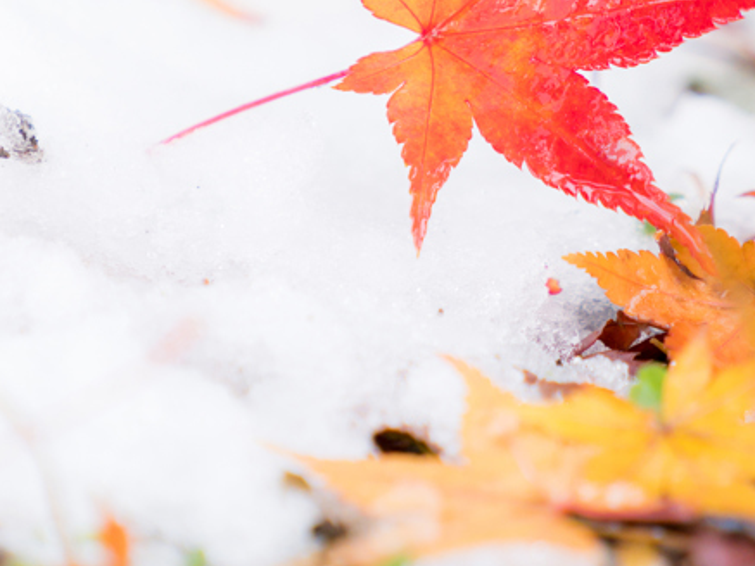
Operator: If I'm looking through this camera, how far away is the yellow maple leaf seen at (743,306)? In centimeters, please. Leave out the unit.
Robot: 14.5
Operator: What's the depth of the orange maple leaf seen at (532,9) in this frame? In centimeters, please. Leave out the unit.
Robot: 14.2
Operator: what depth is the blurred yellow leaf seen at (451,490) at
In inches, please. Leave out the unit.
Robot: 4.8
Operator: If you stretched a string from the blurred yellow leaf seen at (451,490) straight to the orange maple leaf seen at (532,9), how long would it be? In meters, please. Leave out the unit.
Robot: 0.054
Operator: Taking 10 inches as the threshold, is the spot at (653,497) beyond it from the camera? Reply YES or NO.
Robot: NO
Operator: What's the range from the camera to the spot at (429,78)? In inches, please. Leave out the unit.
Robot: 5.7
